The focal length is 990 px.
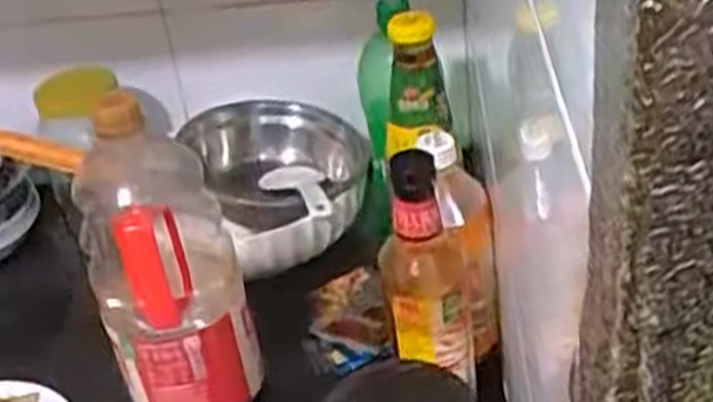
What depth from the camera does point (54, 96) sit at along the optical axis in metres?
1.008

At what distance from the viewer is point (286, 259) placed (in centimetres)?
93.9

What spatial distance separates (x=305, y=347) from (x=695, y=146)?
2.336ft

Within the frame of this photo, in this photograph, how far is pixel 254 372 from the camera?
2.695 ft

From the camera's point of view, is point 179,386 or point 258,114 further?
point 258,114

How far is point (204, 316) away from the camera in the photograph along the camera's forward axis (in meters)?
0.745

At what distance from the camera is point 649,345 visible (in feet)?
0.754

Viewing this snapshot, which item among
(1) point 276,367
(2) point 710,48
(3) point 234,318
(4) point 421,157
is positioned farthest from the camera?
(1) point 276,367

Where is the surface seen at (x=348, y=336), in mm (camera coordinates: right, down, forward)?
(-7, 123, 890)

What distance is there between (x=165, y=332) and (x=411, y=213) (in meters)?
0.223

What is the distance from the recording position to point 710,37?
0.185 metres

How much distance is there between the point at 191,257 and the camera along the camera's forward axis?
844 mm

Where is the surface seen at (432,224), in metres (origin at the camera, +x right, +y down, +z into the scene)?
(0.051, 0.016, 0.671)

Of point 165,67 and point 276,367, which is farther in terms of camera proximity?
point 165,67

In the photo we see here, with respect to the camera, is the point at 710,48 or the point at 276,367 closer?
the point at 710,48

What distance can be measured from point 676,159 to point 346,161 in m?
0.803

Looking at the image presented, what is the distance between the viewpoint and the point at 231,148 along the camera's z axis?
101.6 cm

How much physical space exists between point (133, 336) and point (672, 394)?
58.7 cm

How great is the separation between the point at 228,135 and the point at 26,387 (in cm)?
31.4

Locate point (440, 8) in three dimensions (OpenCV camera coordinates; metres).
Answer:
(0.082, -0.189, 0.973)

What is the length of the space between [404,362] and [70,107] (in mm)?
493

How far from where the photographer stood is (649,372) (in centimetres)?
23.5

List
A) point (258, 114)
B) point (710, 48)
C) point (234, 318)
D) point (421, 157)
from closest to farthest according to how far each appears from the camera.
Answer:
1. point (710, 48)
2. point (421, 157)
3. point (234, 318)
4. point (258, 114)
